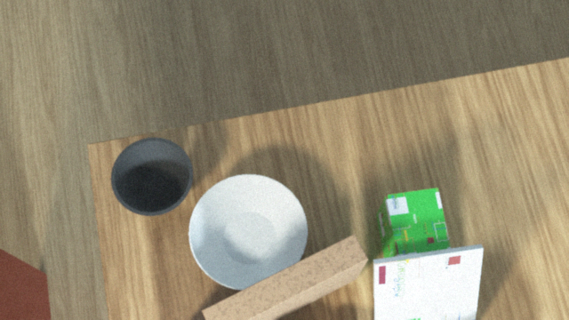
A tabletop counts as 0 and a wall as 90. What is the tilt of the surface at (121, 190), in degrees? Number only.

70

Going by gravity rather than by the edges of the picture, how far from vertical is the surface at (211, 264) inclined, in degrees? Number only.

41

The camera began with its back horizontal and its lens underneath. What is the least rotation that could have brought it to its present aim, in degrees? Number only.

18

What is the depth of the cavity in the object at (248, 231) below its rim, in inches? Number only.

1.8

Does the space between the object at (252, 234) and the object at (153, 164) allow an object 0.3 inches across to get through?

yes

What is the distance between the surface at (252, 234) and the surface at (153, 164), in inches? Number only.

6.7

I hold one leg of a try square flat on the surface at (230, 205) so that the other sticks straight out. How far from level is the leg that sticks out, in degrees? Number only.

45

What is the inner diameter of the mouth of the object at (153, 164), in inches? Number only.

3.9

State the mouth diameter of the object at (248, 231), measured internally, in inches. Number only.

6.0

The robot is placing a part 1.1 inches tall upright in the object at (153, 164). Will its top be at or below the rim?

yes

